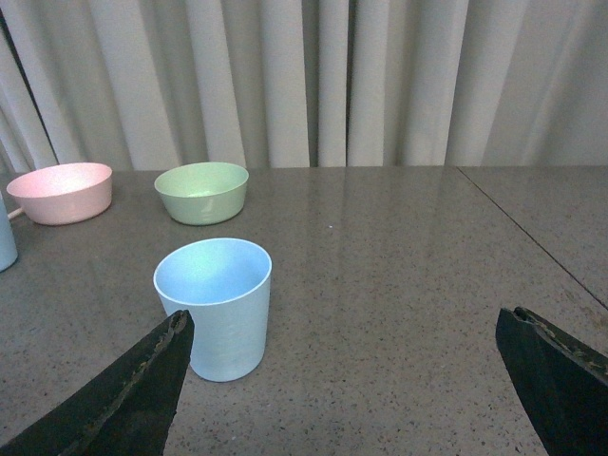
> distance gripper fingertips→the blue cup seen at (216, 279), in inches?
It measures 8.1in.
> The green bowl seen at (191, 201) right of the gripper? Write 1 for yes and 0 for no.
0
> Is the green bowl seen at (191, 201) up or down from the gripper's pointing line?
It's down in the gripper's frame.
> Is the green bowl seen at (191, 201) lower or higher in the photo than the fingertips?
The green bowl seen at (191, 201) is higher in the photo.
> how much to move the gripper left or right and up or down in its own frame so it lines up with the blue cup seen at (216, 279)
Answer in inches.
Go 3.0in to the left and 4.2in down.
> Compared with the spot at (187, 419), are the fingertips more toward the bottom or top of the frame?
The fingertips are nearer the top of the frame than the spot at (187, 419).
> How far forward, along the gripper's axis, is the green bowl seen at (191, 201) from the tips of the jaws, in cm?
32.4cm.
